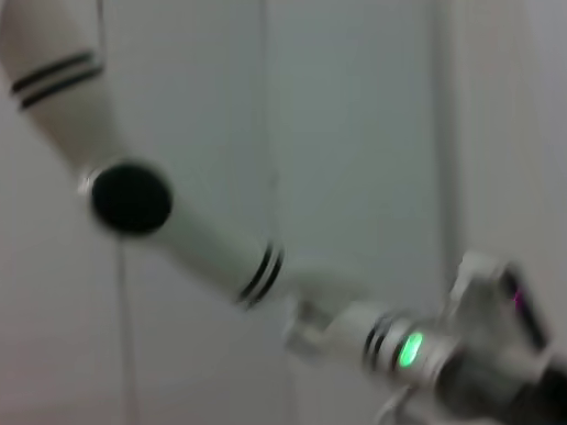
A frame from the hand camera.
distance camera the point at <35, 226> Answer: approximately 5.0 feet
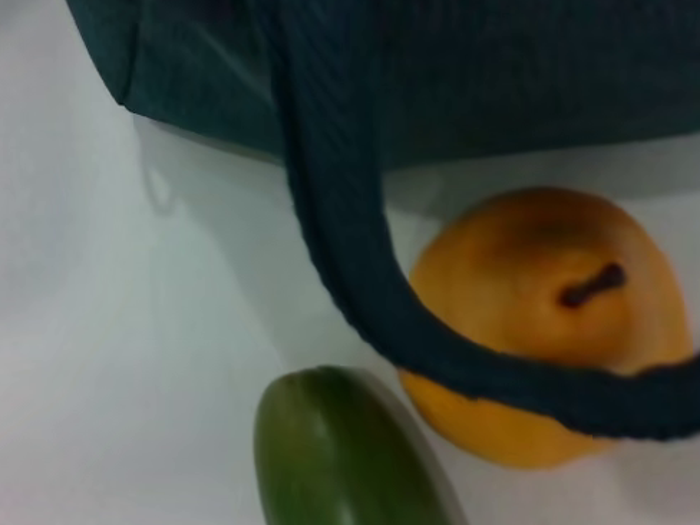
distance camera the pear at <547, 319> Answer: approximately 0.6 feet
